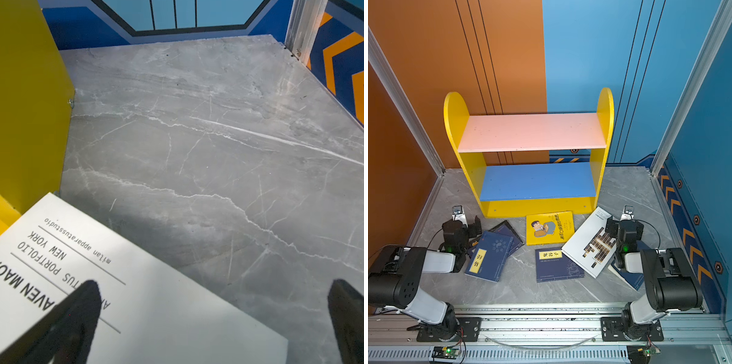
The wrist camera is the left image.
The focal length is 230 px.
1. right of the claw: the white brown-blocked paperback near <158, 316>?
No.
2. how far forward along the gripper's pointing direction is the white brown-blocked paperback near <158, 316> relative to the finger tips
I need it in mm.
16 millimetres ahead.
